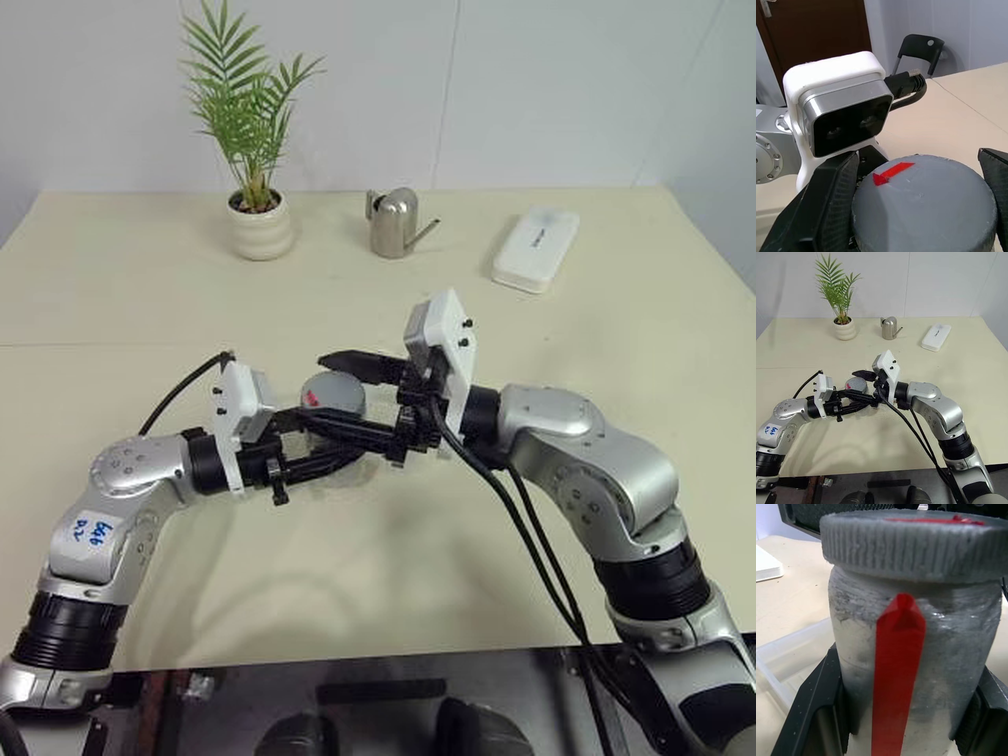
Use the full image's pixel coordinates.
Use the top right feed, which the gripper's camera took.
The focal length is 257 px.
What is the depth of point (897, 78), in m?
0.151
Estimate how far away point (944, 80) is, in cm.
65.5
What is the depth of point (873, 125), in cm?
13.0
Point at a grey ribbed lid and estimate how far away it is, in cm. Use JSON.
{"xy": [923, 208], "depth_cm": 7.8}
